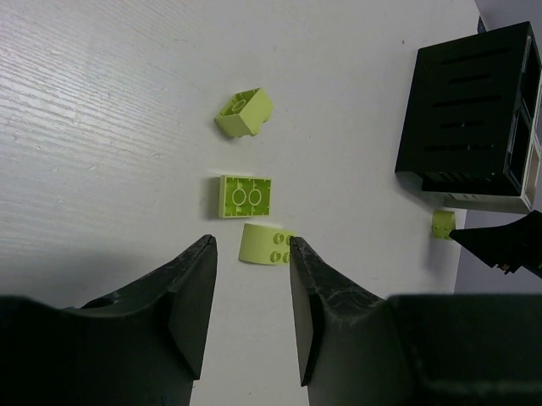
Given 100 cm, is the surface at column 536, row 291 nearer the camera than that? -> yes
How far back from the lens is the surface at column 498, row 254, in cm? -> Depth: 48.5 cm.
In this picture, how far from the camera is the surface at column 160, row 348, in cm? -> I'd estimate 7.2 cm.
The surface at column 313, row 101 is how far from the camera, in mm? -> Roughly 336 mm from the viewpoint.
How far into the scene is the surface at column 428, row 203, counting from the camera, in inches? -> Roughly 21.9 in.
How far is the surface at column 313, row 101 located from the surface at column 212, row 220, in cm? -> 16.4 cm
